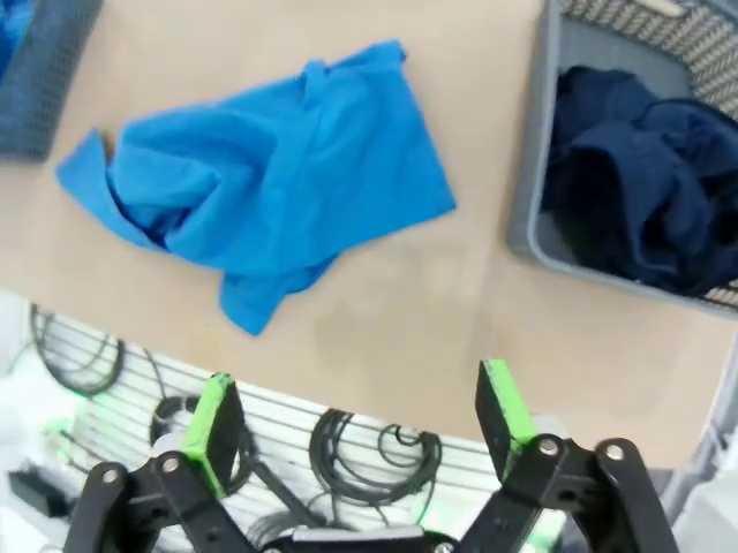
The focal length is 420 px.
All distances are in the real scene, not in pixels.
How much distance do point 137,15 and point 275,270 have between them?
425 mm

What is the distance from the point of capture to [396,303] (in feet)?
1.312

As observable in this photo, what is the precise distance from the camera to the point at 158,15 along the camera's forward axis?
41.4 centimetres

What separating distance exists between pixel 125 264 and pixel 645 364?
59.2 cm

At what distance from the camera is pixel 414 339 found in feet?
1.311

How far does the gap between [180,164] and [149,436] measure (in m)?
0.482

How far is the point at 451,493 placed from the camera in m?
0.548

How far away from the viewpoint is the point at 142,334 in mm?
436

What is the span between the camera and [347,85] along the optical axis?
0.343m

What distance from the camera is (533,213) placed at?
262 millimetres

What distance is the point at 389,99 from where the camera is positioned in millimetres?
356

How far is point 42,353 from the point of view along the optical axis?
601mm

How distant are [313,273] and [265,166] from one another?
0.118m

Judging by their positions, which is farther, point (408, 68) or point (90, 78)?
point (90, 78)

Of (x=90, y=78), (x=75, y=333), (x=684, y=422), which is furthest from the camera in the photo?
(x=75, y=333)

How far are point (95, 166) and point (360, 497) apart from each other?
21.95 inches

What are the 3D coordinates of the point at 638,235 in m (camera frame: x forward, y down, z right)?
(0.226, -0.033, 0.170)

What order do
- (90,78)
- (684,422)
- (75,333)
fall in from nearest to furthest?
(684,422) < (90,78) < (75,333)

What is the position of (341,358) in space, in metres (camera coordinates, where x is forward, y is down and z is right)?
(0.409, 0.071, -0.027)

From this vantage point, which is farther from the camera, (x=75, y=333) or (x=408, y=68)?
(x=75, y=333)

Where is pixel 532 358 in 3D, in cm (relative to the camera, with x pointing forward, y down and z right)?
(38.7, 7.0, 16.0)

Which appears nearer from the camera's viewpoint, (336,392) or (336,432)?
(336,392)

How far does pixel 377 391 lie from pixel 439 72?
0.328m
